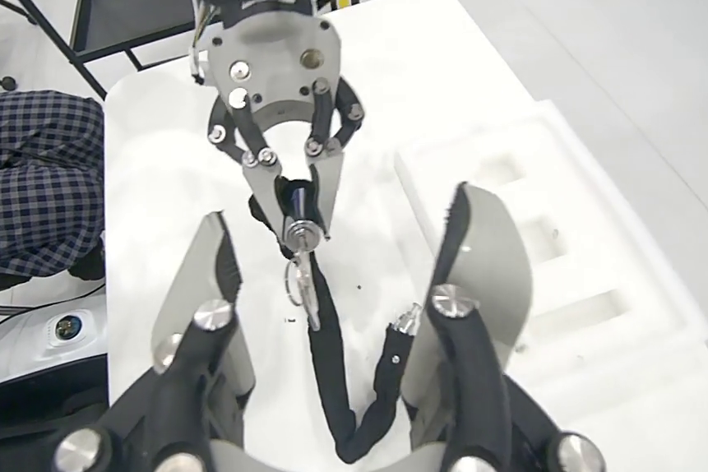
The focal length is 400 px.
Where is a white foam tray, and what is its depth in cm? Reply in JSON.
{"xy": [610, 303], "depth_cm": 37.2}
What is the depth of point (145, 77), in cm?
64.5
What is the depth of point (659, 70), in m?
1.317
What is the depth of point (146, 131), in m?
0.585
